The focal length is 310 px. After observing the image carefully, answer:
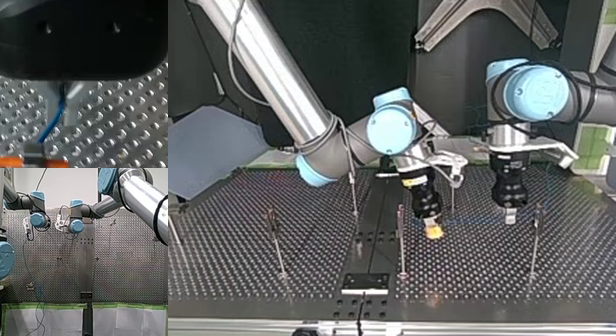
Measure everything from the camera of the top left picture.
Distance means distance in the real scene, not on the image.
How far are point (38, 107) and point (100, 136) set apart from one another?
69 mm

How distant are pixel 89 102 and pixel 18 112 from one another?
71 mm

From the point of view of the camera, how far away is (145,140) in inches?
11.18

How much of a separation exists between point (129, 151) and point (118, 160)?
0.014m

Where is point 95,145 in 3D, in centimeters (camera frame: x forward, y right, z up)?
(27.9, 1.0, -5.5)

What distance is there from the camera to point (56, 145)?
0.278 metres

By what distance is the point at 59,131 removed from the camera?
11.35 inches

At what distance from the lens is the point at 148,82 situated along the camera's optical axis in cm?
33.1

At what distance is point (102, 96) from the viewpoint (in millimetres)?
319

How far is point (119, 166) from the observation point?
0.266 metres

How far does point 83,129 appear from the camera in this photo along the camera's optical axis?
291 mm

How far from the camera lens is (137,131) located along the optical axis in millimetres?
290

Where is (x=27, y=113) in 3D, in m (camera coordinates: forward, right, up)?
(0.303, -0.055, -0.029)

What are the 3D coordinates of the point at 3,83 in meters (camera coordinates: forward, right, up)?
(0.332, -0.088, 0.001)

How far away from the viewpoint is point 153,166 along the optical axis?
0.266 meters
